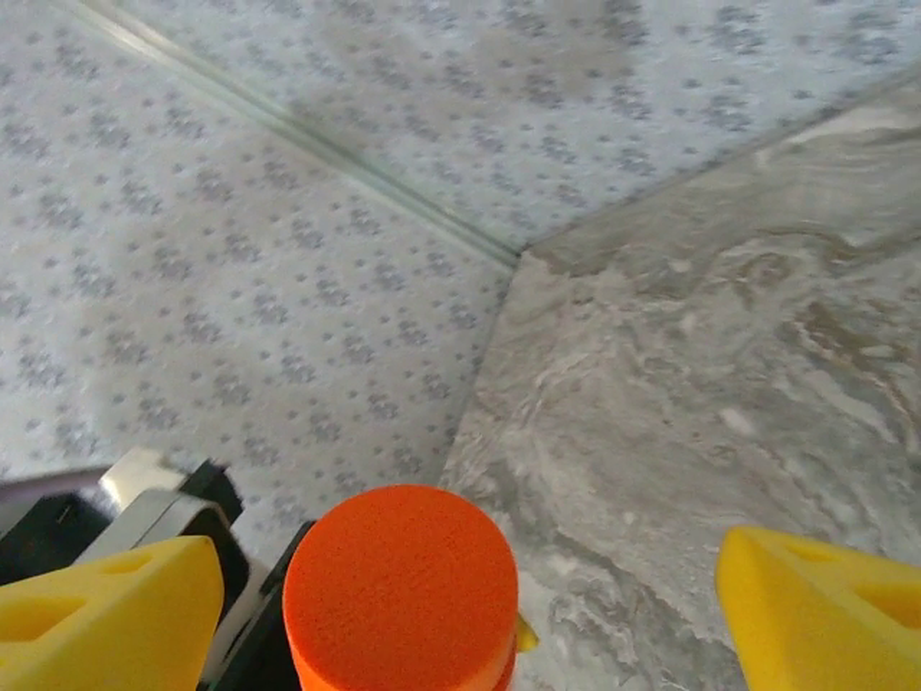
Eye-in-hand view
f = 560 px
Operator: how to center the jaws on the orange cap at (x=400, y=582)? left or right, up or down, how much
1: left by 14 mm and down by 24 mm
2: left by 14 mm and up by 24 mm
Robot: 1: left by 14 mm and down by 24 mm
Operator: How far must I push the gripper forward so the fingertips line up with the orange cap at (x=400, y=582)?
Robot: 17 mm
